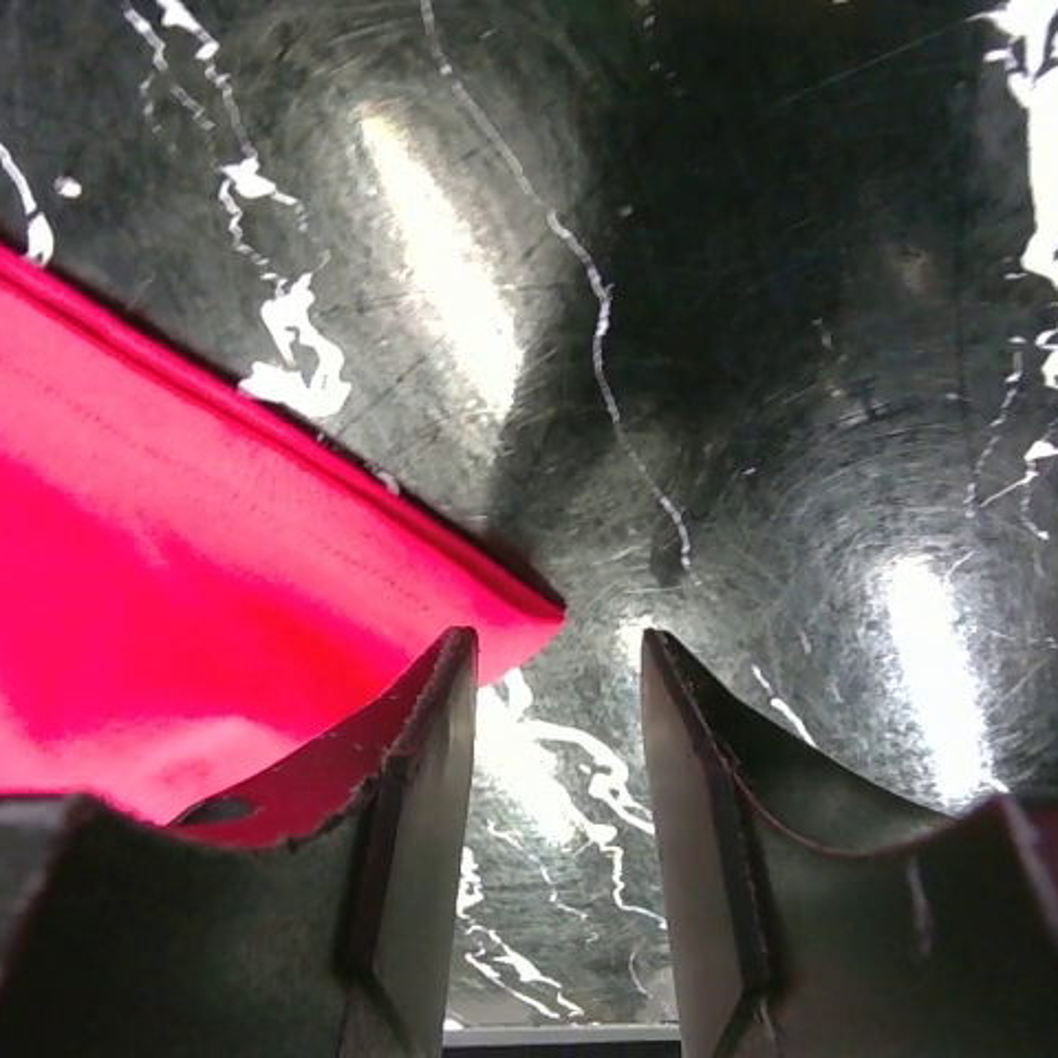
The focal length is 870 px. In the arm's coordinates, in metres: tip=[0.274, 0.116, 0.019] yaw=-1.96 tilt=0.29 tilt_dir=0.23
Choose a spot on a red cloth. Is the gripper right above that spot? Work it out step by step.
Red cloth: at (124, 589)
Where the gripper would land: (568, 602)
Gap right in the image: about -0.081 m
Gap up in the image: about 0.002 m
Image right, in the arm's axes = (cos(yaw), sin(yaw)) = (cos(-1.96), sin(-1.96)) = (-0.379, -0.925)
Image up, in the arm's axes = (-sin(yaw), cos(yaw)) = (0.925, -0.379)
Move = gap right * image right + gap up * image up = -0.081 * (-0.379, -0.925) + 0.002 * (0.925, -0.379) = (0.033, 0.074) m
Goal = tip + move = (0.274, 0.116) + (0.033, 0.074) = (0.307, 0.190) m
Length of the move = sqrt(0.033^2 + 0.074^2) = 0.081 m
Lined up (within 0.02 m)? 0.081 >= 0.02, so no
